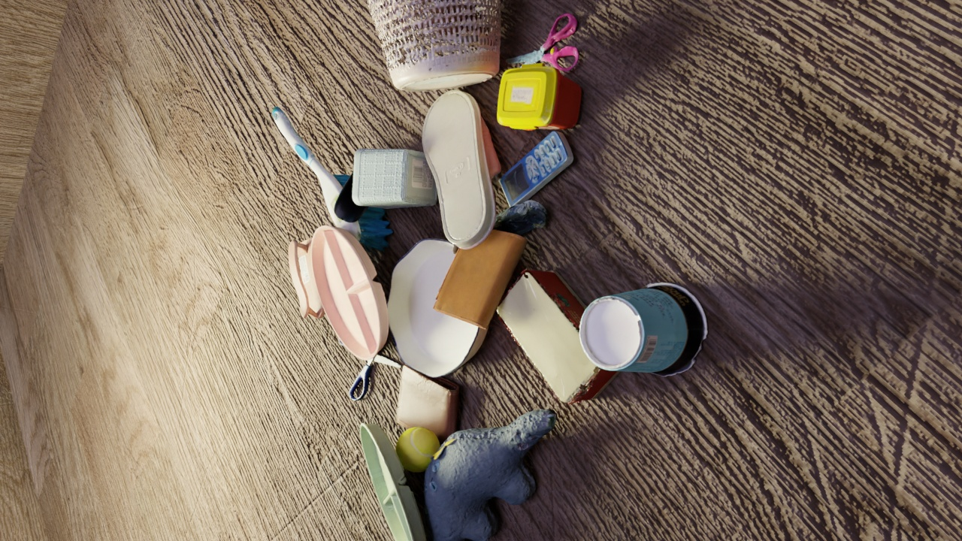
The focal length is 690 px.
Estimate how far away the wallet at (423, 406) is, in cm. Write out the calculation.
Edge pixels: (406, 365), (406, 428)
Actual size across the view ≈ 9.6 cm
Size in the image = 428 - 365 = 63 px
Distance from the camera = focal length * actual size / size in the image = 690 * 9.6 / 63 = 105.1 cm
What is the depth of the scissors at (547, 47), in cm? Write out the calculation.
Edge pixels: (511, 66), (573, 14)
Actual size across the view ≈ 10.9 cm
Size in the image = sqrt((573 - 511)^2 + (66 - 14)^2) = 81 px
Distance from the camera = focal length * actual size / size in the image = 690 * 10.9 / 81 = 92.9 cm
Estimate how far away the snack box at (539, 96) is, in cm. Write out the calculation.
Edge pixels: (497, 97), (581, 97)
Actual size across the view ≈ 10.8 cm
Size in the image = 581 - 497 = 84 px
Distance from the camera = focal length * actual size / size in the image = 690 * 10.8 / 84 = 88.7 cm
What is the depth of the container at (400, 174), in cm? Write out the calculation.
Edge pixels: (352, 186), (435, 186)
Actual size across the view ≈ 13.0 cm
Size in the image = 435 - 352 = 83 px
Distance from the camera = focal length * actual size / size in the image = 690 * 13.0 / 83 = 108.1 cm
